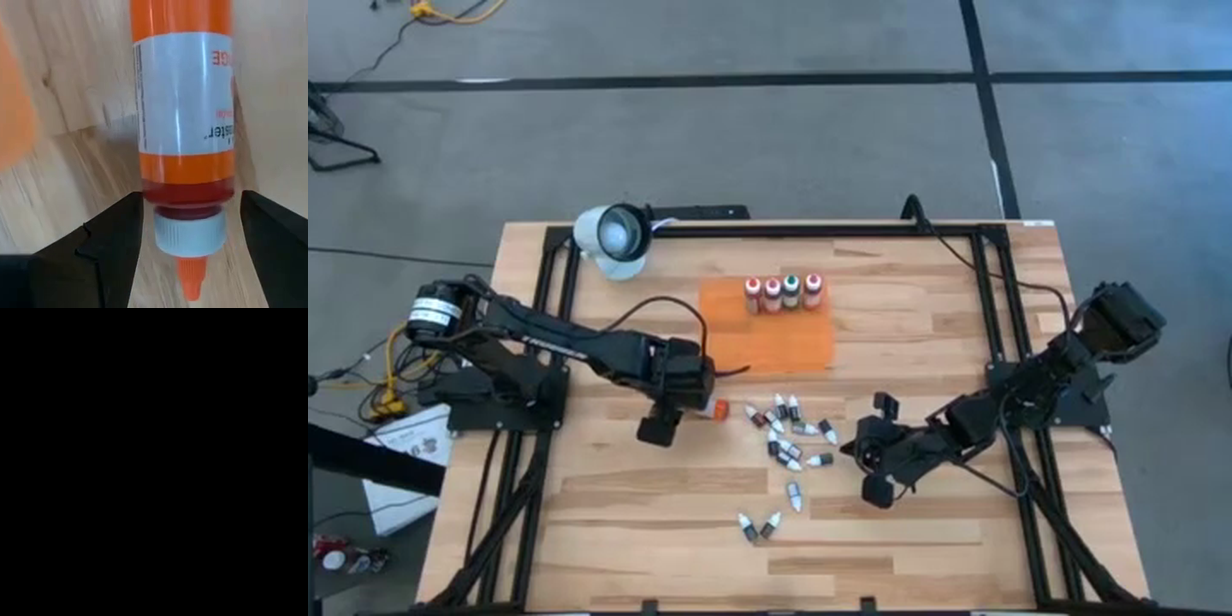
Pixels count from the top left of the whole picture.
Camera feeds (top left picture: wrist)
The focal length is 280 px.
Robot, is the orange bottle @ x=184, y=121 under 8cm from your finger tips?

Yes

